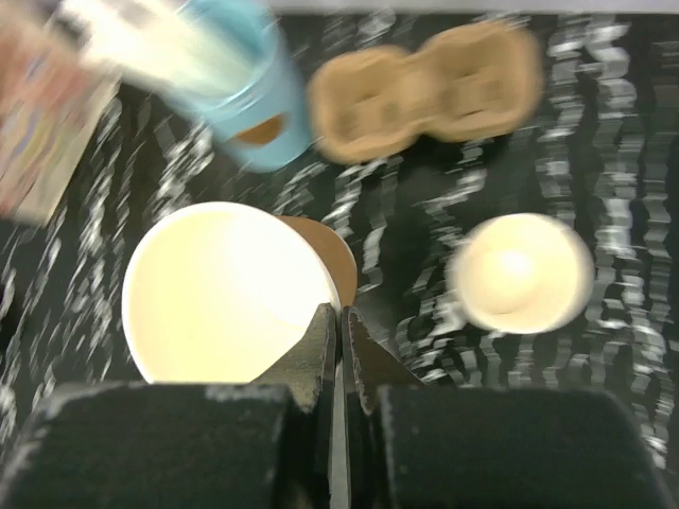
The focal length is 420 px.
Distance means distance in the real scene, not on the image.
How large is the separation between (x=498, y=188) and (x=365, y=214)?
147 millimetres

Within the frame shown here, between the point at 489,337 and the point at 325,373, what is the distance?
0.38 meters

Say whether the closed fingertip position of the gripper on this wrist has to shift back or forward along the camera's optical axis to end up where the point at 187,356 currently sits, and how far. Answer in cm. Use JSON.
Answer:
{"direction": "forward", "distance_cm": 2.4}

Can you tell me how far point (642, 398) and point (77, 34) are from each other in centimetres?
72.6

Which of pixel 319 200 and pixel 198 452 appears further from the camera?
pixel 319 200

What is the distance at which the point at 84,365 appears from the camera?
0.50 metres

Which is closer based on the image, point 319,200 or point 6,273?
point 319,200

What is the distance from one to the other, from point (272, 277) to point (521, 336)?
1.052 feet

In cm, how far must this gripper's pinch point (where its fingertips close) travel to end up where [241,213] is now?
4.9

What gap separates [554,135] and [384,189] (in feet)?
0.63

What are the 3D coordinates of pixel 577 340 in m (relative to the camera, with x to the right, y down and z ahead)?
(0.238, 0.083, 0.418)

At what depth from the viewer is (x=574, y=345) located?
418 millimetres

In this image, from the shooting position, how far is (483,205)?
450 mm

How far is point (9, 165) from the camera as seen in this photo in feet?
1.51

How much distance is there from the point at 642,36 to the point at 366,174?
33.2 cm

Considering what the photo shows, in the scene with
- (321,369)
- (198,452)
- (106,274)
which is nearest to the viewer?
(198,452)

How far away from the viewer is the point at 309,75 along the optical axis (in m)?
0.50

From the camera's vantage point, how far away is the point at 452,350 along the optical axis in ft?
1.43

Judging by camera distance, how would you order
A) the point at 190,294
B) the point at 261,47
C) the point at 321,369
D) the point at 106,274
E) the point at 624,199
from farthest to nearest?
the point at 106,274 > the point at 624,199 > the point at 261,47 > the point at 190,294 > the point at 321,369

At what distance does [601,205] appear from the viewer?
0.43m

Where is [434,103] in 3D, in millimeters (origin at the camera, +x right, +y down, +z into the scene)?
(89, -152, 405)

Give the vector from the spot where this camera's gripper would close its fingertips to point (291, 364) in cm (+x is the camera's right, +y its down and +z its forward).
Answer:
(-1.0, 0.4, -5.8)

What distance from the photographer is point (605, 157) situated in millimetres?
436

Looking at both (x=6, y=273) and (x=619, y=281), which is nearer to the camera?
(x=619, y=281)

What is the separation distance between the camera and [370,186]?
0.47 m

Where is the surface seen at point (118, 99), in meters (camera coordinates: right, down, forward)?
(-0.296, -0.210, 0.541)

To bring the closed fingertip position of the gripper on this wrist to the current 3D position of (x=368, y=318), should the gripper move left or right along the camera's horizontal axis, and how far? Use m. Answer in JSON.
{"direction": "right", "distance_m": 0.029}
